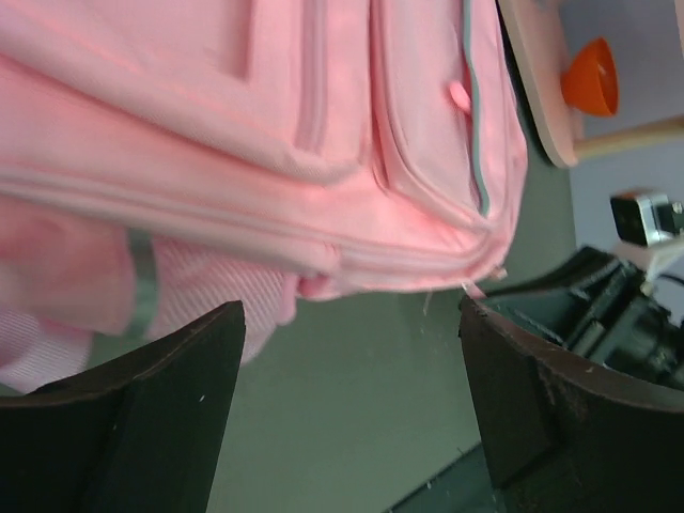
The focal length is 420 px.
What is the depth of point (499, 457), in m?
0.108
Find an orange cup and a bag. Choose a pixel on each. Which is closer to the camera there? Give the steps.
Orange cup: at (592, 77), depth ≈ 58.4 cm
Bag: at (321, 128), depth ≈ 16.6 cm
Depths: 16.6 < 58.4
Answer: bag
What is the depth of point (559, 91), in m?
0.617
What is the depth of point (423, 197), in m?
0.217
